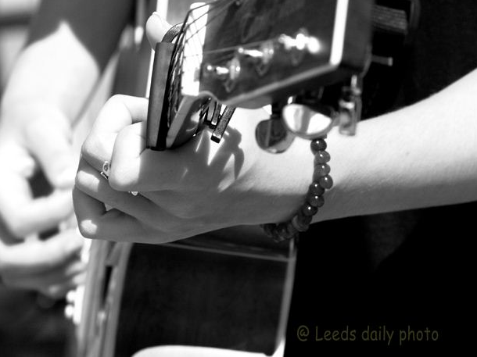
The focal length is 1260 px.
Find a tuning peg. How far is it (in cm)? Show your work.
Position in the image: (308, 119)
Edge pixels: (281, 118), (335, 122)
Span in the image = sqrt((335 - 281)**2 + (122 - 118)**2) = 54 px
Real span ~ 2.3 cm
Distance = focal length * real span / span in the image = 1260 * 2.3 / 54 = 53.7 cm
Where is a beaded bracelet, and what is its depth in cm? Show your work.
Position in the image: (310, 199)
Edge pixels: (280, 241), (327, 144)
Span in the image = sqrt((327 - 280)**2 + (241 - 144)**2) = 108 px
Real span ~ 5.5 cm
Distance = focal length * real span / span in the image = 1260 * 5.5 / 108 = 64.2 cm
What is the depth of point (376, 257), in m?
0.764
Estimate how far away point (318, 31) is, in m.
0.539
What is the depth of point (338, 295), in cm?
76.3
